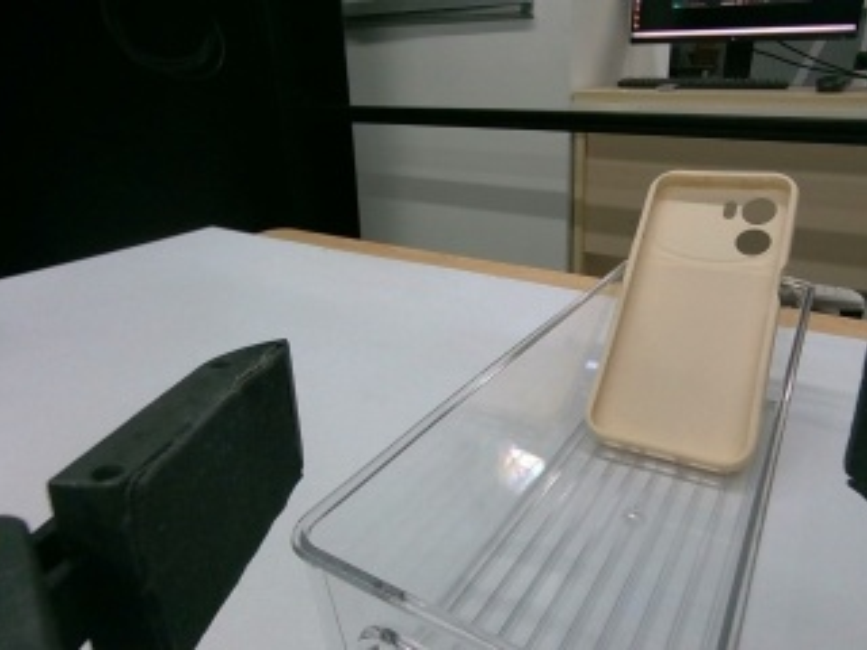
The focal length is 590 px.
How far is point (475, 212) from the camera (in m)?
1.719
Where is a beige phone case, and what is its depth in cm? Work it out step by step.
Location: (681, 383)
Endpoints: (623, 291), (773, 329)
Size in the image = sqrt((773 - 623)^2 + (329 - 291)^2) = 155 px
Physical size ≈ 7.8 cm
Distance from the camera = focal length * physical size / size in the image = 590 * 7.8 / 155 = 29.7 cm
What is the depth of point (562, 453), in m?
0.284
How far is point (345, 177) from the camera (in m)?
1.577
